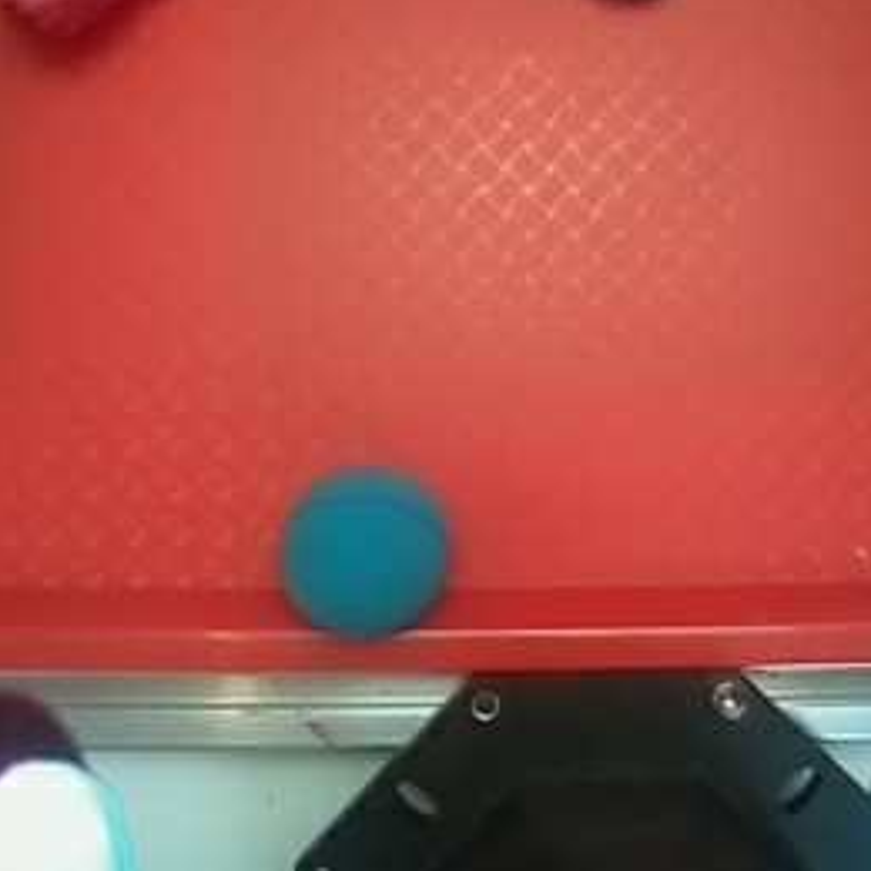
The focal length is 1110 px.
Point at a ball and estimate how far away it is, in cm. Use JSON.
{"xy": [366, 551], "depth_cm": 25.2}
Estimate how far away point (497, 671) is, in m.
0.263
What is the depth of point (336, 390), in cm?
28.2
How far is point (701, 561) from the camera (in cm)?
27.8
